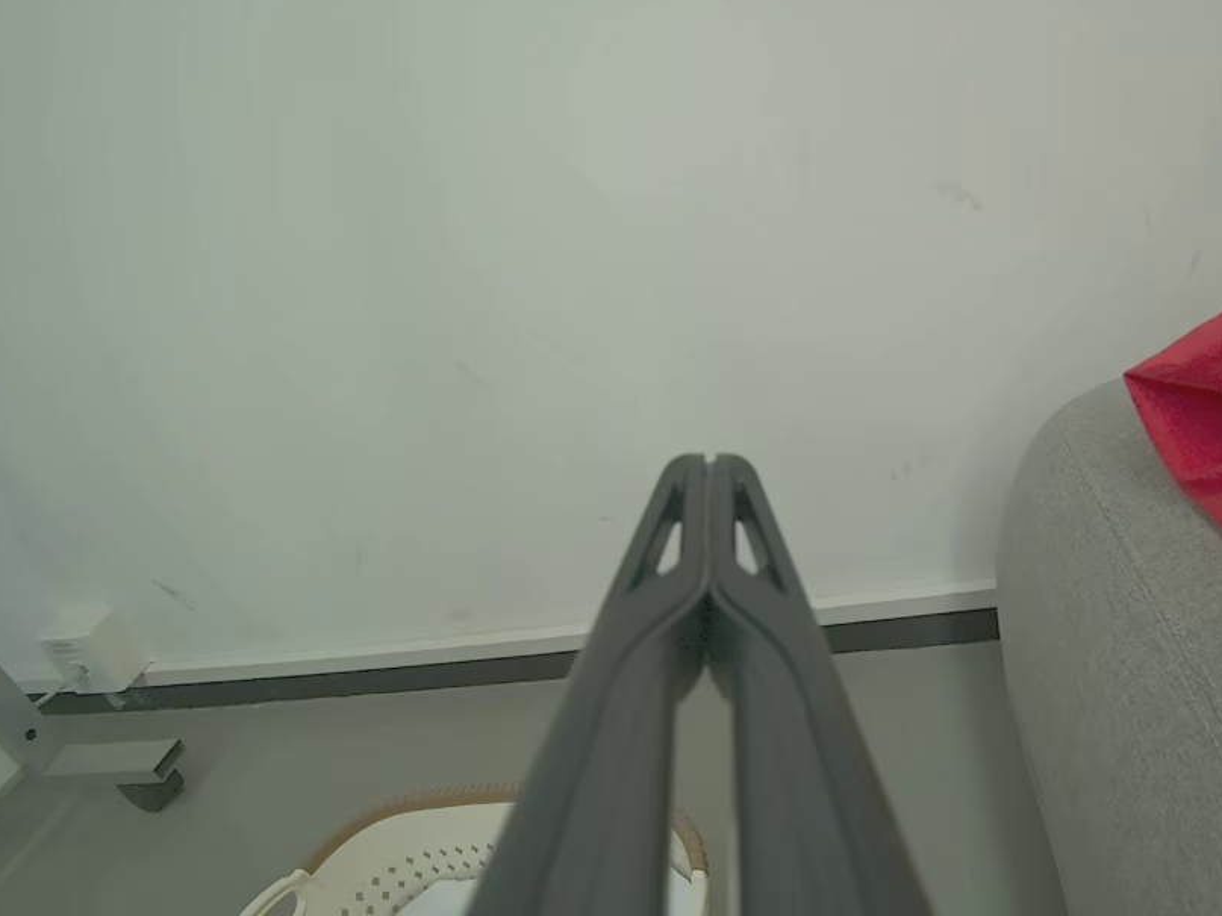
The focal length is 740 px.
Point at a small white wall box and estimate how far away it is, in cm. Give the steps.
Location: (90, 641)
Opposite edges: (67, 609), (119, 691)
Apparent size = √((119 − 67)² + (691 − 609)²) = 97 px
Actual size ≈ 11.6 cm
Distance from the camera = focal length × actual size ÷ apparent size = 740 × 11.6 ÷ 97 = 88.5 cm
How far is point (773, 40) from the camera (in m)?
0.497
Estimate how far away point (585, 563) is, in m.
0.742
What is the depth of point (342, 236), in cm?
60.4
